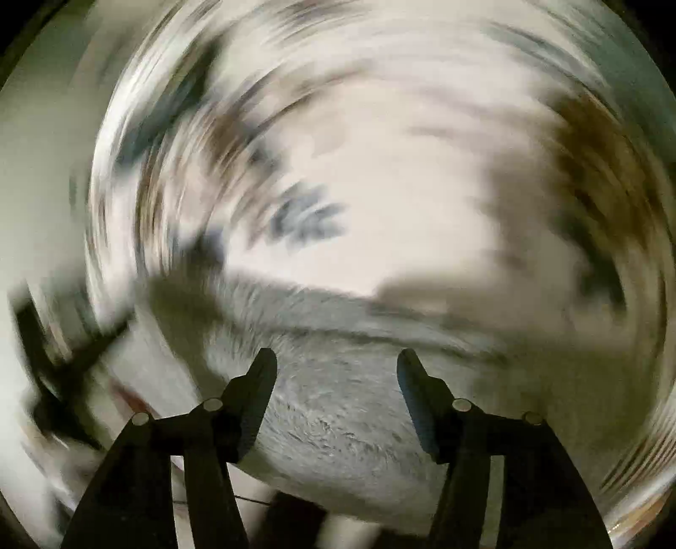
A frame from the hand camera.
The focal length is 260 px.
The point at (181, 425) is less than 0.15 m from camera, true?
a: No
b: Yes

b

